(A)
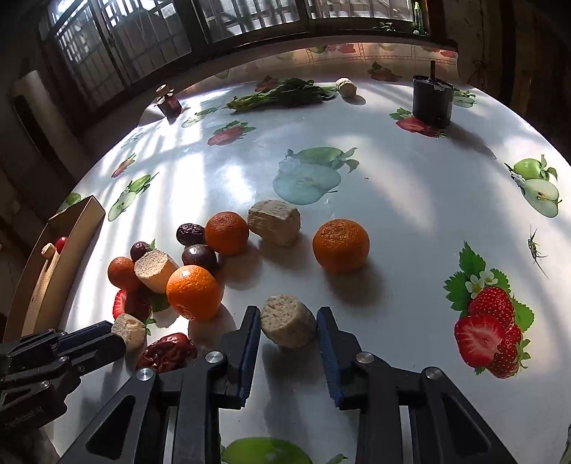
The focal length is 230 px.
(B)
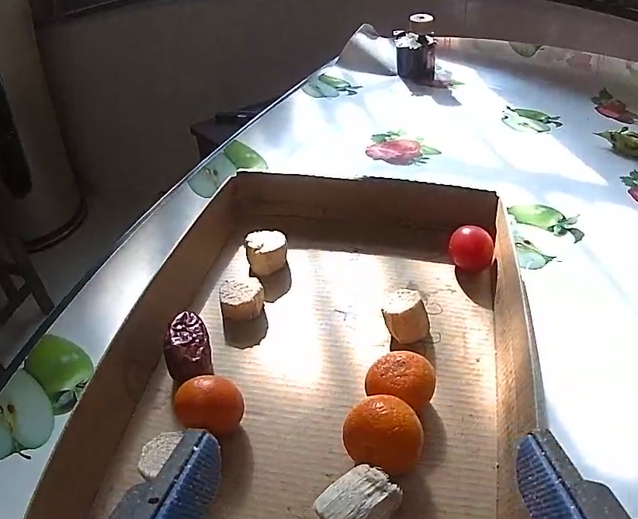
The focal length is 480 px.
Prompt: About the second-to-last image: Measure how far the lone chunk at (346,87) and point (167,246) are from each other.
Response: About 34.3 centimetres.

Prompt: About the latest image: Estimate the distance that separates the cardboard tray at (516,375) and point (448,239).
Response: About 14.4 centimetres.

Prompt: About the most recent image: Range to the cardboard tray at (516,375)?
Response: About 21.5 centimetres.

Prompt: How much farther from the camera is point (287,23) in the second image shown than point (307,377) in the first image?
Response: 125.9 centimetres.

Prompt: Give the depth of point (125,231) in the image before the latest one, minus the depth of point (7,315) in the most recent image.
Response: -113.8 centimetres.

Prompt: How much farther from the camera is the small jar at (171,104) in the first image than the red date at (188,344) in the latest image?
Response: 28.1 centimetres.

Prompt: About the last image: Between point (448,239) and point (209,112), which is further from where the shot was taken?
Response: Point (209,112).

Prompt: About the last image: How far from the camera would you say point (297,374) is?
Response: About 25.2 centimetres.

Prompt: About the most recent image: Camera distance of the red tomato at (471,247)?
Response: About 29.9 centimetres.

